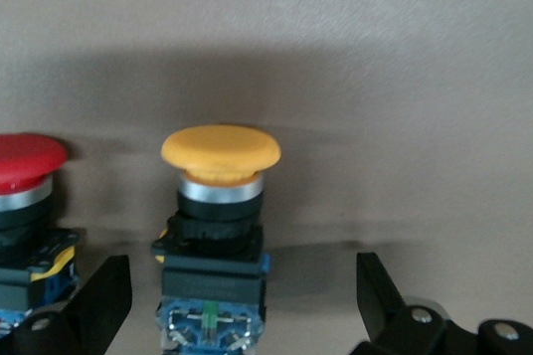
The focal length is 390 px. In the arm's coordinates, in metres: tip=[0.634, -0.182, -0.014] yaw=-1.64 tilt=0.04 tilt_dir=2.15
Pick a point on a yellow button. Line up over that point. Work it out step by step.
Yellow button: pixel (218, 210)
Going straight down, the gripper lands at: (243, 260)
Gap right in the picture ≈ -0.005 m
Gap up in the picture ≈ 0.036 m
Picture right, in the arm's axes = (cos(yaw), sin(yaw)) = (cos(-1.64), sin(-1.64)) = (-0.069, -0.998)
Picture up, in the arm's axes = (-sin(yaw), cos(yaw)) = (0.998, -0.069)
Move = gap right * picture right + gap up * picture up = -0.005 * (-0.069, -0.998) + 0.036 * (0.998, -0.069) = (0.036, 0.003) m
New position = tip + move = (0.634, -0.182) + (0.036, 0.003) = (0.670, -0.179) m
Distance to move = sqrt(0.036^2 + 0.003^2) = 0.036 m
Lined up to begin with (within 0.02 m)? 0.036 >= 0.02, so no
